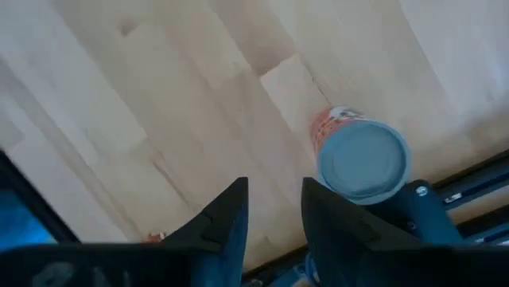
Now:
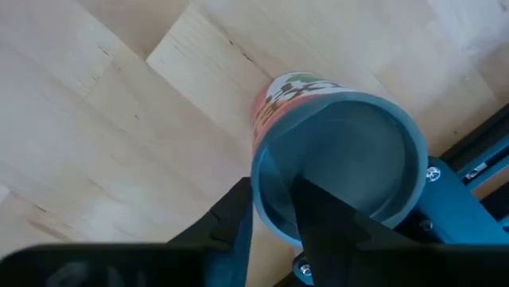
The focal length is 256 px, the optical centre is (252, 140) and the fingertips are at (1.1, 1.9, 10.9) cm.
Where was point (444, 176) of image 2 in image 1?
[428, 191]
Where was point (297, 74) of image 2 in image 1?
[349, 108]
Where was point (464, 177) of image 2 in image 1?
[443, 200]
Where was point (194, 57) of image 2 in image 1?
[288, 83]
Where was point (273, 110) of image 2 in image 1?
[336, 123]
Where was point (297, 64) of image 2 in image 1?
[350, 102]
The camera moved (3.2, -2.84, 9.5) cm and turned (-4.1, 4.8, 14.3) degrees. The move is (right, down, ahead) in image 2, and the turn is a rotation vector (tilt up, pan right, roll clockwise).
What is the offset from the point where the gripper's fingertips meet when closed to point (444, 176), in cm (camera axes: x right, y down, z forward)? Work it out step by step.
Same point in image 1: (428, 191)
Lens distortion: small
Without the rotation = (428, 191) rotated by (4.1, -4.8, -14.3) degrees = (402, 131)
Disparity in y = 131 - 176 = -45 px
Pixels from centre = 131 - 140 = -9 px
Depth = (focal length * move down - pixels from centre * move ahead) / disparity = (256 * (-2.84) - (-9) * 9.5) / (-45) = (-727.04 - (-85.5)) / (-45) = -641.54 / (-45) = 14.3 cm
Right of the camera ~ 10.9 cm
Down from the camera ~ 2.0 cm
Offset = (right, down, depth) - fingertips = (10.9, 2.0, 14.3) - (1.1, 1.9, 10.9) = (9.8, 0.1, 3.4) cm
Is that point where the fingertips would close? no
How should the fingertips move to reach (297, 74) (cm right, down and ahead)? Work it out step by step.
Same point in image 1: (349, 108)
Lens distortion: small
Without the rotation = (349, 108) rotated by (4.1, -4.8, -14.3) degrees = (314, 70)
Disparity in x = 314 - 297 = 17 px
Pixels from centre = 314 - 252 = 62 px
Depth = (focal length * move right - pixels from centre * move ahead) / disparity = (256 * 3.2 - 62 * 9.5) / 17 = (819.2 - 589) / 17 = 230.2 / 17 = 13.5 cm
Right of the camera = (x - centre x) * depth / focal length = (297 - 252) * 13.5 / 256 = 2.4 cm
Down from the camera = (y - centre y) * depth / focal length = (74 - 140) * 13.5 / 256 = -3.5 cm
Offset = (right, down, depth) - fingertips = (2.4, -3.5, 13.5) - (1.1, 1.9, 10.9) = (1.3, -5.4, 2.6) cm
Is that point where the fingertips would close? no
